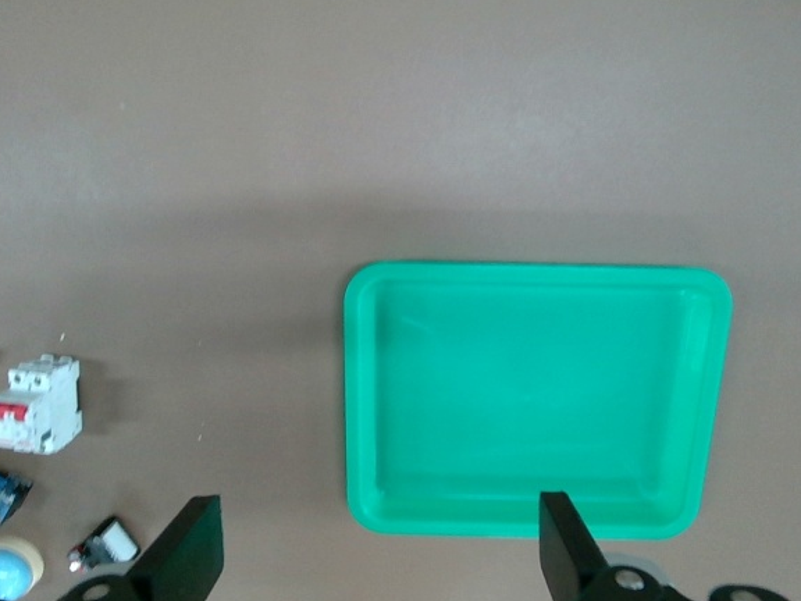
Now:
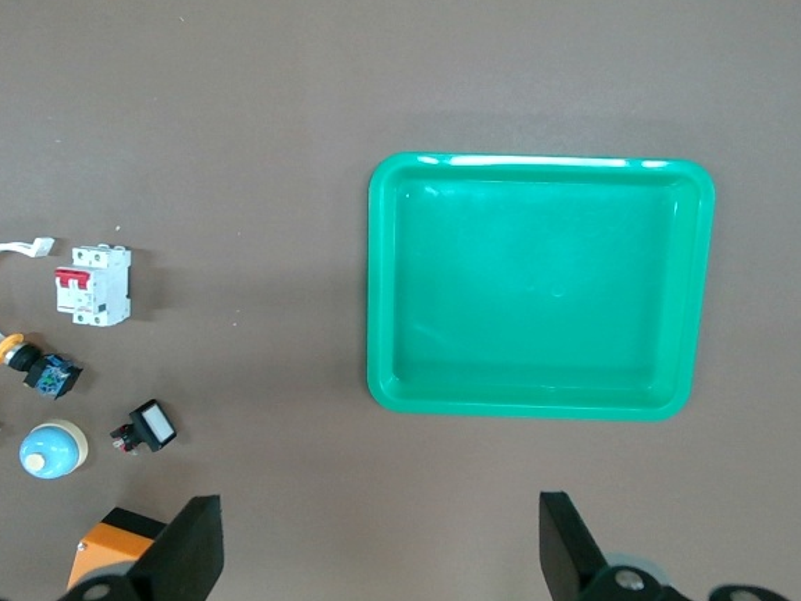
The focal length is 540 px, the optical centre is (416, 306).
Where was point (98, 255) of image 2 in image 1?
[38, 378]
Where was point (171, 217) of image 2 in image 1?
[123, 325]
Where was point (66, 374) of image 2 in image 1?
[12, 497]
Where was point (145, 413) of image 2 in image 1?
[104, 537]
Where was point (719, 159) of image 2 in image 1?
[736, 260]
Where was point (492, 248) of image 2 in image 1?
[484, 357]
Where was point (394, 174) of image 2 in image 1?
[373, 285]
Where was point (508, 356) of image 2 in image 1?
[501, 468]
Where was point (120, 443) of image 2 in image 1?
[78, 564]
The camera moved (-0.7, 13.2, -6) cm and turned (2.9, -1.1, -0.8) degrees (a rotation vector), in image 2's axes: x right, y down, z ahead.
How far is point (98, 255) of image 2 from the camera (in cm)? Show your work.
Match in image 1: (38, 378)
Lens distortion: small
Without the rotation = (38, 378) rotated by (-2.9, 1.1, 0.8) degrees = (49, 400)
Parallax in y = 400 - 255 = 145 px
Pixels from centre = 400 - 306 = 94 px
Depth = (focal length × move down - pixels from centre × move ahead) / parallax = (540 × 13.2 - 94 × (-6)) / 145 = (7128 - (-564)) / 145 = 7692 / 145 = 53.0 cm
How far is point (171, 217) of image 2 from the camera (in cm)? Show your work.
Match in image 1: (123, 325)
Lens distortion: small
Without the rotation = (123, 325) rotated by (-2.9, 1.1, 0.8) degrees = (135, 348)
Parallax in y = 348 - 217 = 131 px
Pixels from centre = 348 - 306 = 42 px
Depth = (focal length × move down - pixels from centre × move ahead) / parallax = (540 × 13.2 - 42 × (-6)) / 131 = (7128 - (-252)) / 131 = 7380 / 131 = 56.3 cm
